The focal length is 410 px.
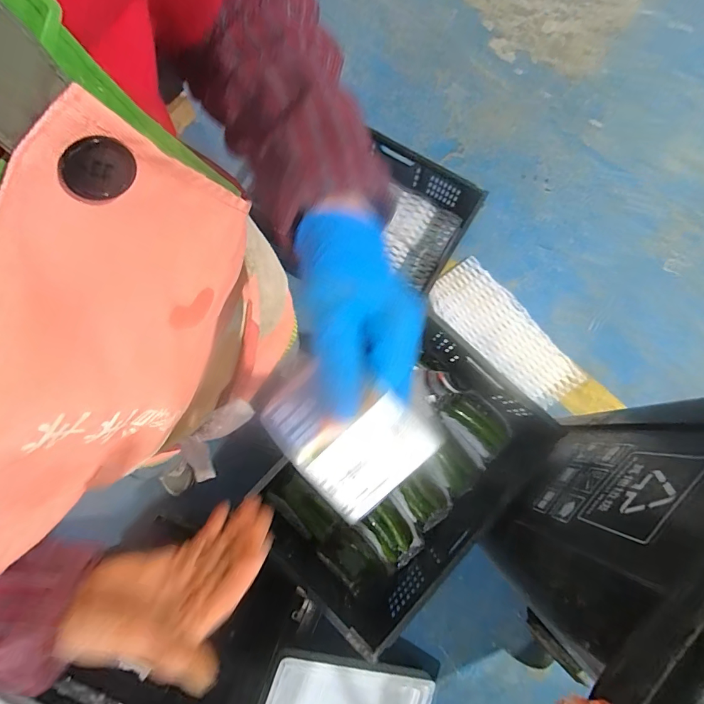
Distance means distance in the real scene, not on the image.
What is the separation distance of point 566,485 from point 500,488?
0.223 meters

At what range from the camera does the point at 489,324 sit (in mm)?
1311

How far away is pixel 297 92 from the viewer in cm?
25.4

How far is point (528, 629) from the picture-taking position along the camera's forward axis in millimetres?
1183

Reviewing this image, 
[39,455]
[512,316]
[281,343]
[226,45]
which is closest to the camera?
[39,455]

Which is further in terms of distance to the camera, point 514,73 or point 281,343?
point 514,73

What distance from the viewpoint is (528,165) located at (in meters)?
1.497

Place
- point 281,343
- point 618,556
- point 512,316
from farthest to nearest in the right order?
point 512,316
point 281,343
point 618,556

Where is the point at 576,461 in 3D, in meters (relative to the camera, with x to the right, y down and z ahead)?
(0.455, 0.221, 0.824)

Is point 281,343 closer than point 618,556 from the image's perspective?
No

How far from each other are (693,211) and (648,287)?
0.390 metres

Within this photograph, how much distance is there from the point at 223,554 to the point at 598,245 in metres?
1.570

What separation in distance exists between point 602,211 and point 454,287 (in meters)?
0.648

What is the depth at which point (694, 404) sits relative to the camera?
656 mm

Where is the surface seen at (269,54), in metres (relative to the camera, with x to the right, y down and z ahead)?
(-0.051, -0.184, 0.253)

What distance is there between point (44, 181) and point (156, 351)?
0.343 ft

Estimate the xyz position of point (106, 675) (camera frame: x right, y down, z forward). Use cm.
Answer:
(-33.7, 44.4, 56.0)

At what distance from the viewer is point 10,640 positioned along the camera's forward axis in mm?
262

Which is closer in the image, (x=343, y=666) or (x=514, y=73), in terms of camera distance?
(x=343, y=666)

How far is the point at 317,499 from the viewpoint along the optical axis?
1.002 metres

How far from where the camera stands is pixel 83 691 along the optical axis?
525mm

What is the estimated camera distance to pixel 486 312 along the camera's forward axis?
4.355 ft

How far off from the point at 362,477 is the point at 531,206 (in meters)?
1.514
